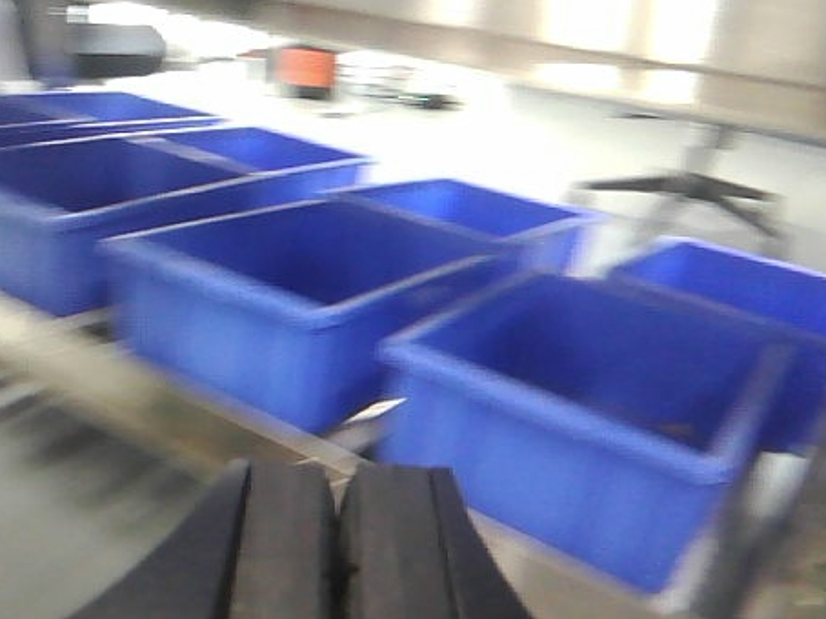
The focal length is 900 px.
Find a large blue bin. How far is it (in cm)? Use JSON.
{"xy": [597, 445], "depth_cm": 82.8}
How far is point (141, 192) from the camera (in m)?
1.65
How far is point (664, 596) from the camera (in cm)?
85.8
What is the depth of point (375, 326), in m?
1.11
